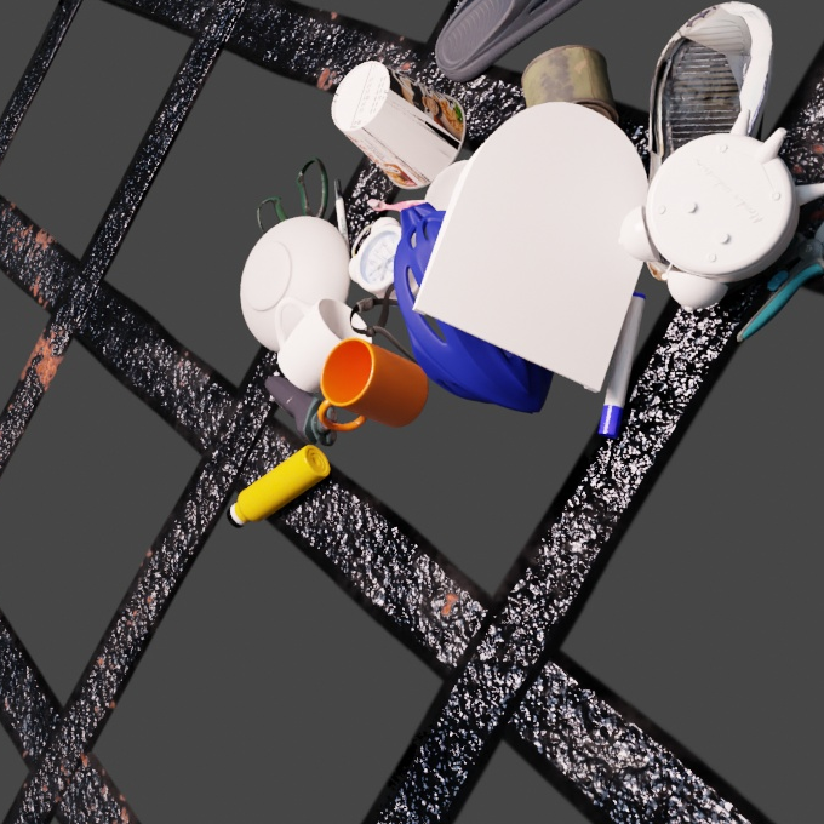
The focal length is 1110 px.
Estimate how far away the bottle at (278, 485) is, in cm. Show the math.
Edges: (231, 521), (326, 455)
Real size across the view ≈ 13.8 cm
Size in the image = √((326 − 231)² + (521 − 455)²) = 116 px
Depth = focal length × real size ÷ size in the image = 1110 × 13.8 ÷ 116 = 132.1 cm
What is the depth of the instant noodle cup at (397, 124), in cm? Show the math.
Edges: (352, 68), (450, 165)
Real size across the view ≈ 16.1 cm
Size in the image = √((450 − 352)² + (165 − 68)²) = 138 px
Depth = focal length × real size ÷ size in the image = 1110 × 16.1 ÷ 138 = 129.5 cm
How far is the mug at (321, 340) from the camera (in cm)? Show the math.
Edges: (349, 307), (289, 382)
Real size across the view ≈ 11.3 cm
Size in the image = √((349 − 289)² + (382 − 307)²) = 96 px
Depth = focal length × real size ÷ size in the image = 1110 × 11.3 ÷ 96 = 130.7 cm
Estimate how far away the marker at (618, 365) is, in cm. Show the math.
Edges: (636, 292), (605, 438)
Real size across the view ≈ 14.3 cm
Size in the image = √((636 − 605)² + (438 − 292)²) = 149 px
Depth = focal length × real size ÷ size in the image = 1110 × 14.3 ÷ 149 = 106.5 cm
